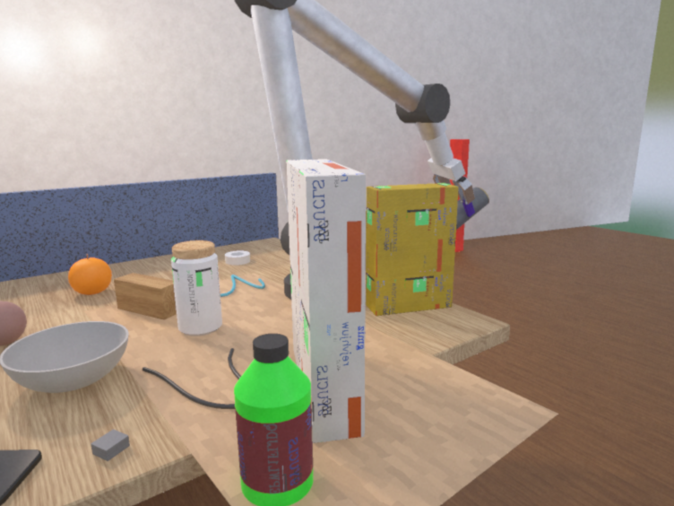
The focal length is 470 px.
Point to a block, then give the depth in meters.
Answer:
(146, 295), 0.795 meters

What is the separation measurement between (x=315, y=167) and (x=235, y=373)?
0.292 metres

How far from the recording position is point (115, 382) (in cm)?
59.6

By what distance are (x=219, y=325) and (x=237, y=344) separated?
0.064 meters

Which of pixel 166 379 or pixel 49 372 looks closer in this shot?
pixel 49 372

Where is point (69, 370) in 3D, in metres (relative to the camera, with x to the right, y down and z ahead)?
(-0.307, 0.134, 0.535)

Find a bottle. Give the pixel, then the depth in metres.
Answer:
(274,426), 0.377 metres

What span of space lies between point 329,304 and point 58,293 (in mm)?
726

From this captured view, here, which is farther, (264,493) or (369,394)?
(369,394)

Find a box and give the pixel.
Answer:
(329, 292)

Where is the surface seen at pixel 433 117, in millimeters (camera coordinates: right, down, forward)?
(196, -274, 945)

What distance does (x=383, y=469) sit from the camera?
442mm

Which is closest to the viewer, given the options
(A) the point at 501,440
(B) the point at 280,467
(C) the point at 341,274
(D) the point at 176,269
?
(B) the point at 280,467

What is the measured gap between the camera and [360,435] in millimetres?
486

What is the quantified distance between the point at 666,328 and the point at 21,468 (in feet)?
8.951

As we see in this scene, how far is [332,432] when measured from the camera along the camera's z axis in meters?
0.479

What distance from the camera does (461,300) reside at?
2.757 metres

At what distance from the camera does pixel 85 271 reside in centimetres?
87.8

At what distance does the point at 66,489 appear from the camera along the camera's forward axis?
42.1 cm

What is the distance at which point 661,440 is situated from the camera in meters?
1.529
